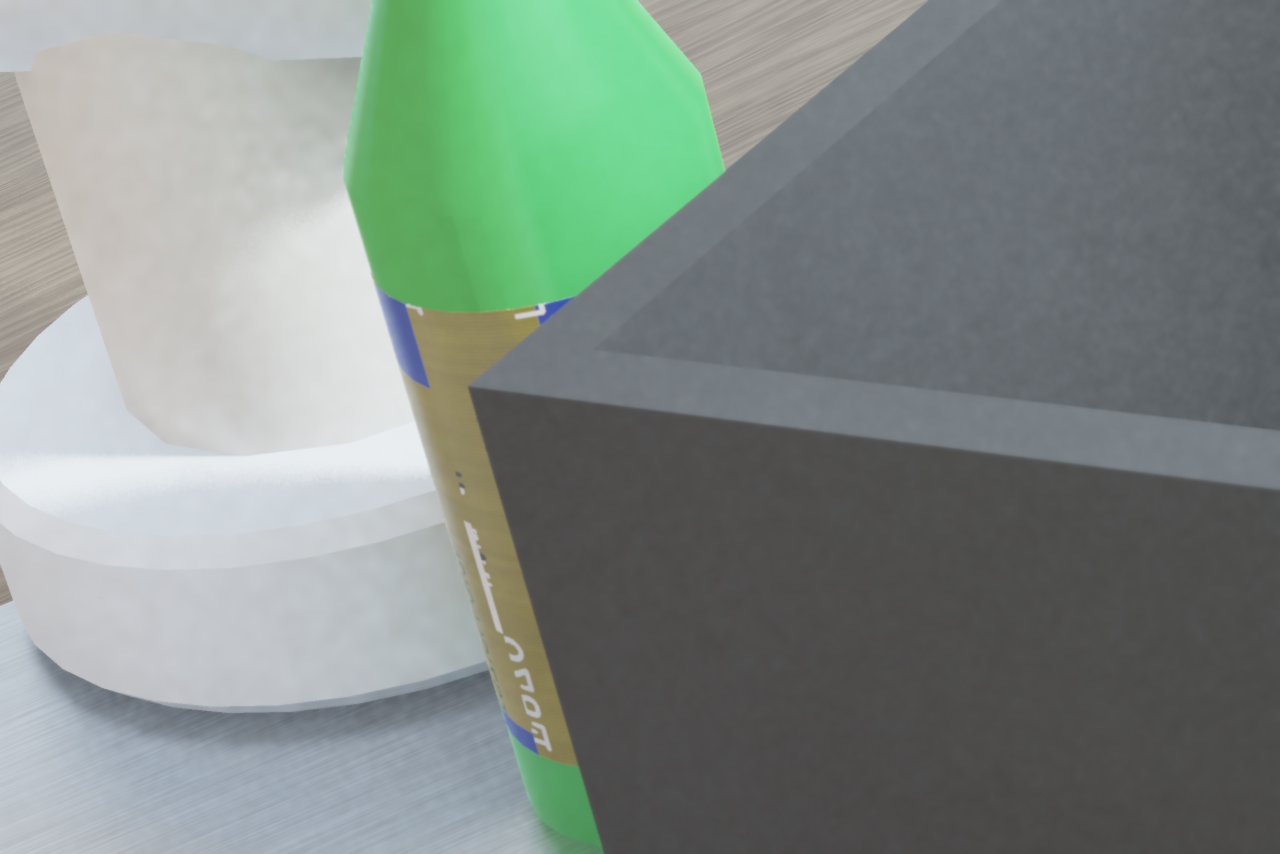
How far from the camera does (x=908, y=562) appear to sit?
0.524m

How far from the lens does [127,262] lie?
29.01 inches

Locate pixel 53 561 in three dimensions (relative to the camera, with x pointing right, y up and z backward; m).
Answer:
(-0.098, -0.023, -0.741)

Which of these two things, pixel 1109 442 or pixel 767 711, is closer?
pixel 1109 442

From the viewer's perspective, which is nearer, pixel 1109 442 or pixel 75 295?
pixel 1109 442

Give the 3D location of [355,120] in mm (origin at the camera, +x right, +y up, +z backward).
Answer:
(-41, 44, -640)

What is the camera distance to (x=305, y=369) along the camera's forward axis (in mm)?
734

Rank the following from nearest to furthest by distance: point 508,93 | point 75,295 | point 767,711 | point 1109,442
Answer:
point 1109,442
point 767,711
point 508,93
point 75,295

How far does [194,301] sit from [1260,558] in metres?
0.282

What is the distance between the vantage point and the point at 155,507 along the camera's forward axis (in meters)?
0.736

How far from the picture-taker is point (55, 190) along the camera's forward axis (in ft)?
2.463

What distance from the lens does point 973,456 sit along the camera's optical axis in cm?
50.8

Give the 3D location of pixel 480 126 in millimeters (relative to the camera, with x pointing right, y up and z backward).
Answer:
(-22, 42, -622)

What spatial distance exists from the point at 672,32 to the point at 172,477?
0.250 meters

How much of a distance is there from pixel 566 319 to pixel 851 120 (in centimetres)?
5.7

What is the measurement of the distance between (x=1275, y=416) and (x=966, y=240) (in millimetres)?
96

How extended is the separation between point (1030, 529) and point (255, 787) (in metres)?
0.240

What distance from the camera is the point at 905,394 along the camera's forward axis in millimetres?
524

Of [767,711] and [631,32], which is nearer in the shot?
[767,711]

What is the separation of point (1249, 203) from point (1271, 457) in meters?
0.196

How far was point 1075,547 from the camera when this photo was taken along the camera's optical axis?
0.506 m

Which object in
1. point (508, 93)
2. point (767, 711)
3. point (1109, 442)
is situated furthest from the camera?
point (508, 93)

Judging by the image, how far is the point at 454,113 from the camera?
623 millimetres
